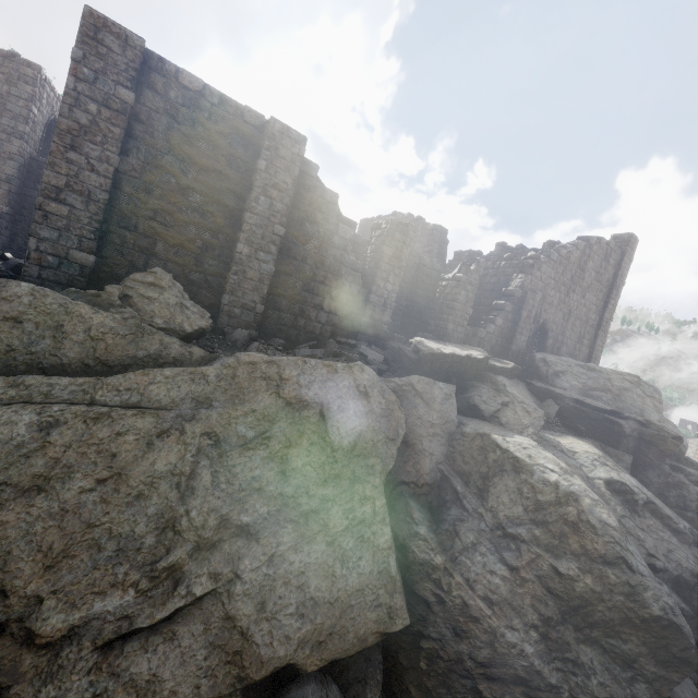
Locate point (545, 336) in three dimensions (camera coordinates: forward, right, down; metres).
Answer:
(21.70, 12.24, -0.78)

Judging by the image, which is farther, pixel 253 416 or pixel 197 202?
pixel 197 202

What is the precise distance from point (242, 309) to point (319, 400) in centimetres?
488

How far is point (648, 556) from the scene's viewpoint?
358 inches

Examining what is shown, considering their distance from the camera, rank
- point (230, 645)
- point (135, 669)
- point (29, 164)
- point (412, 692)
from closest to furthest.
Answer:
1. point (135, 669)
2. point (230, 645)
3. point (412, 692)
4. point (29, 164)

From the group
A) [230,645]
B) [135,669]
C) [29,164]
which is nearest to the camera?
[135,669]

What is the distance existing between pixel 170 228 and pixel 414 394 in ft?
28.3

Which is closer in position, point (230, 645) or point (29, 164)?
point (230, 645)

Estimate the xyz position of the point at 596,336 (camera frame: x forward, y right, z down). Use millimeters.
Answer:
(24422, 17286, -878)

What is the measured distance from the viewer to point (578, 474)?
9719 mm

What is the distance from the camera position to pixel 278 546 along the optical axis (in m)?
6.82

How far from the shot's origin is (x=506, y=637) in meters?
7.11

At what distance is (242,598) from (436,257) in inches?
1033

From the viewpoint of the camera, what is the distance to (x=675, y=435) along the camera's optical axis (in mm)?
14562

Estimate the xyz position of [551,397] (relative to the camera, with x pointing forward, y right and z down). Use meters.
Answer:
(16.33, 9.47, 2.27)

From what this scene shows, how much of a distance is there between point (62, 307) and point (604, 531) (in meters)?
12.7

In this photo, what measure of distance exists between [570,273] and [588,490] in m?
17.3

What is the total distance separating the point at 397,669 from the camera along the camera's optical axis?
7.93 m

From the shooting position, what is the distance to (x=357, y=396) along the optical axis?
28.4ft

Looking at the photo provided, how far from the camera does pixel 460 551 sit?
8.01 metres

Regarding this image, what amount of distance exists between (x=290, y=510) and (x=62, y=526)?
3.82 metres

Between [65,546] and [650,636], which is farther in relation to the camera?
[650,636]

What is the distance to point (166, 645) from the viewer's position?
5.74 meters
